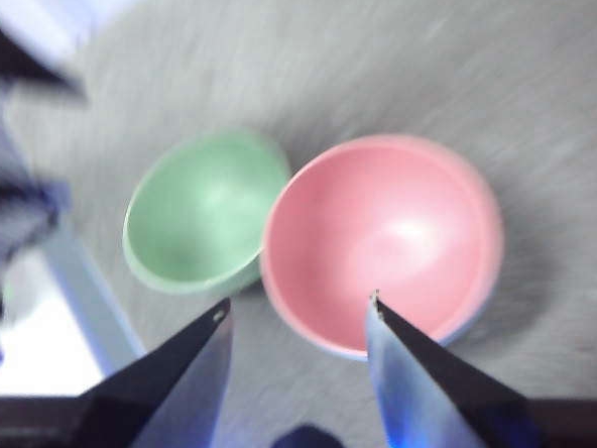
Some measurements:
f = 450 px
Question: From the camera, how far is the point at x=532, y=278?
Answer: Approximately 0.342 m

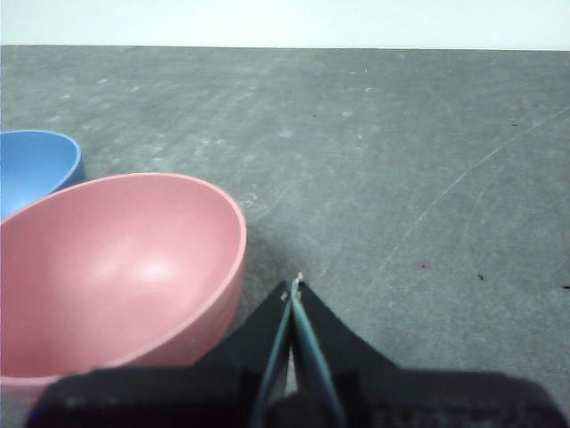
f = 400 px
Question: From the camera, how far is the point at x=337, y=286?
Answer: Approximately 0.279 m

